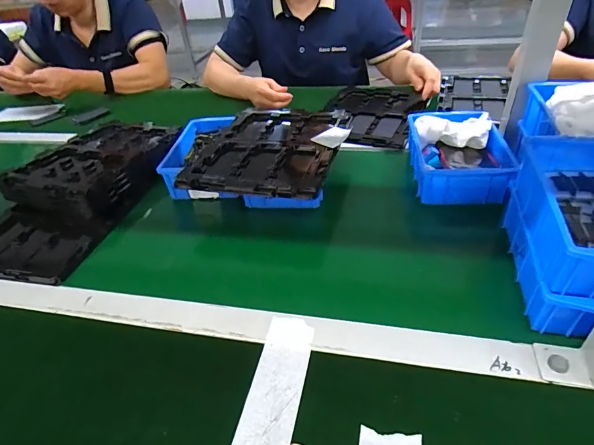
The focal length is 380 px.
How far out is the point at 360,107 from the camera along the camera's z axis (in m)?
0.889

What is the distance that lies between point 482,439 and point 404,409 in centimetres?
6.6

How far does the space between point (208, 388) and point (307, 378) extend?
0.102 meters

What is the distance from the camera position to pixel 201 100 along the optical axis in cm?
106.8

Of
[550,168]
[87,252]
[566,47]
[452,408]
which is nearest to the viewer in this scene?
[452,408]

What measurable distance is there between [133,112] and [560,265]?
1.026m

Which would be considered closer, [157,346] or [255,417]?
[255,417]

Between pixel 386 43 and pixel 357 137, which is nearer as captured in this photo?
pixel 357 137

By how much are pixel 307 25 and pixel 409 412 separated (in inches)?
39.46

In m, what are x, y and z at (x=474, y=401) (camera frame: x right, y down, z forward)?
(0.164, 0.164, 0.352)

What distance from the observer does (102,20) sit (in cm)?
122.8

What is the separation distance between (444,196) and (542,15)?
0.992 ft

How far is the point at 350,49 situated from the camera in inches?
42.17

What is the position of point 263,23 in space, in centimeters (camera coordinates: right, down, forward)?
(-9.4, -55.3, 106.8)

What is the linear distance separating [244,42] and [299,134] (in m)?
0.584

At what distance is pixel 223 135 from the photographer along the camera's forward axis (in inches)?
27.39

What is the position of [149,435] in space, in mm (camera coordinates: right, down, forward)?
(-141, 203, 366)

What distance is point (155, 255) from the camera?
61.3cm

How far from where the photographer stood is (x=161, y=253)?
61.8cm

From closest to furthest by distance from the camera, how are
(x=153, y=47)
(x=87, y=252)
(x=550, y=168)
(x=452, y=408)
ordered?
1. (x=452, y=408)
2. (x=550, y=168)
3. (x=87, y=252)
4. (x=153, y=47)

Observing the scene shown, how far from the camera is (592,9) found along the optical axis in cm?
93.5

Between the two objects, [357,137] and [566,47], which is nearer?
[357,137]

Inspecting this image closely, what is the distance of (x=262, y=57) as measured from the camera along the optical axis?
110.6cm
